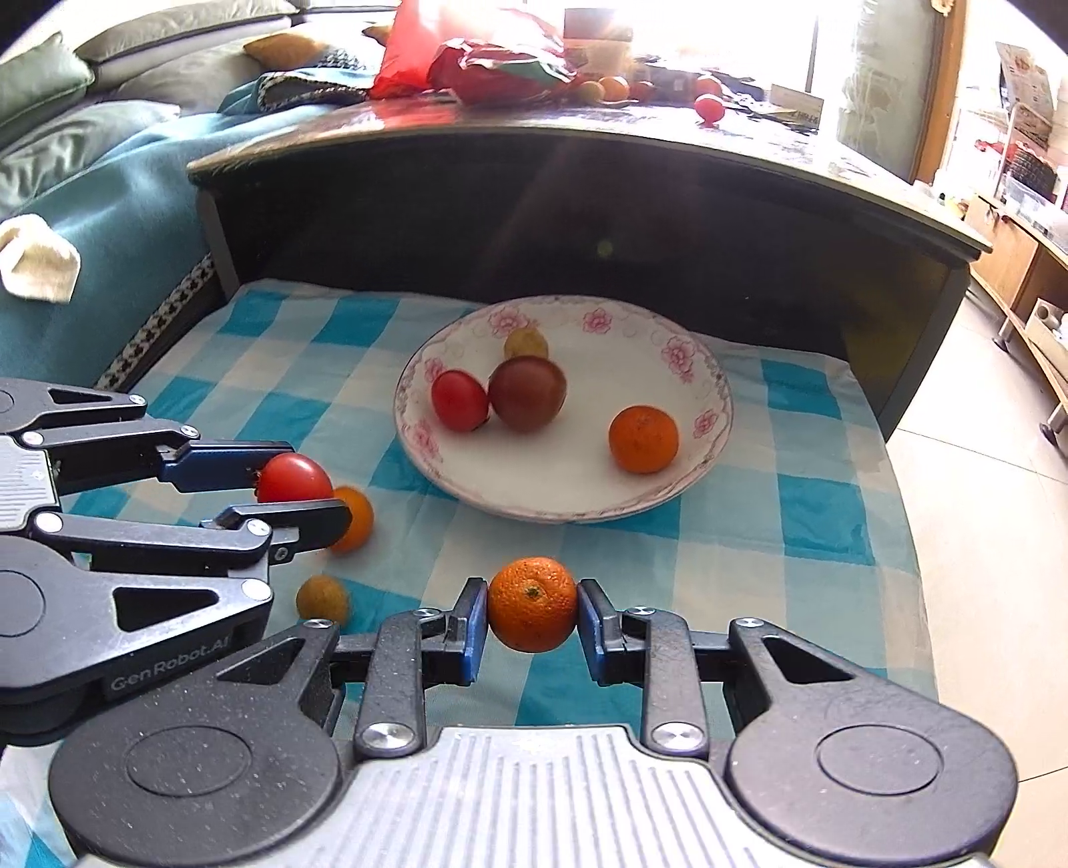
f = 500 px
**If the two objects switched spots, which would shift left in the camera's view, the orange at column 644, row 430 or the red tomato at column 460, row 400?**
the orange

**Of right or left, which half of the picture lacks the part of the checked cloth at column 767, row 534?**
left

